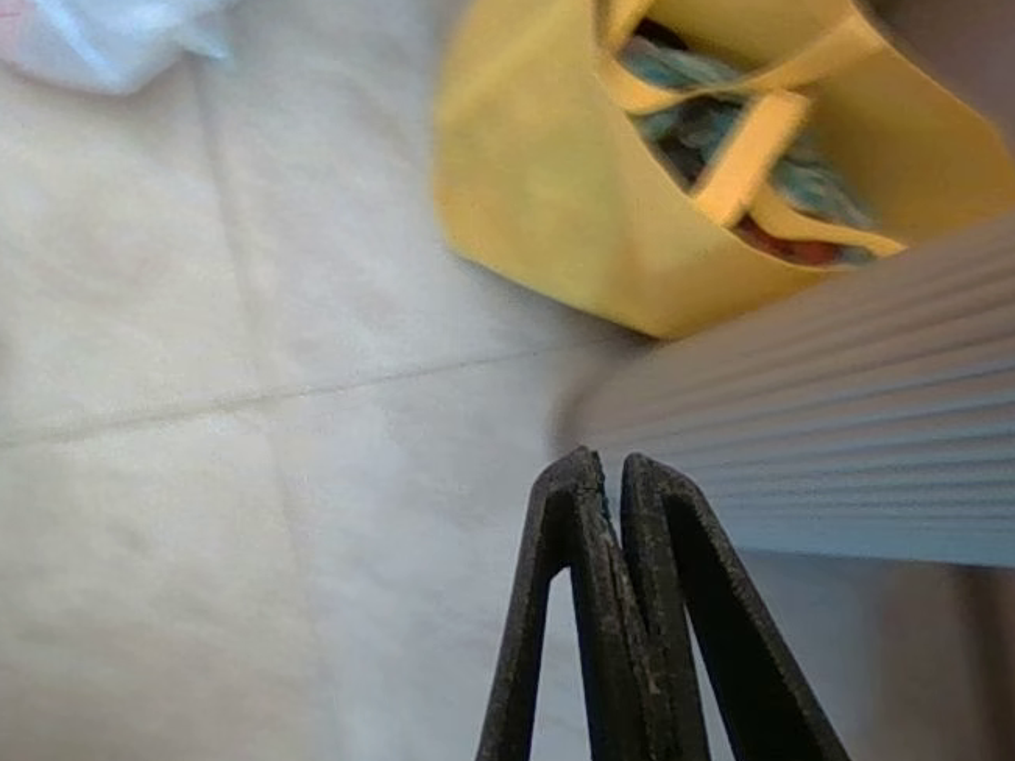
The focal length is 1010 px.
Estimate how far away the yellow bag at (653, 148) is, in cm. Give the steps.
Physical span: about 38.0 cm
Endpoints: (437, 148), (1006, 148)
Apparent span = 1006 - 437 = 569 px
Depth = focal length * physical span / apparent span = 1010 * 38.0 / 569 = 67.5 cm
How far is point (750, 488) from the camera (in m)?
0.557
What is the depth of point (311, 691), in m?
0.768
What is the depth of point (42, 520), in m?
0.713
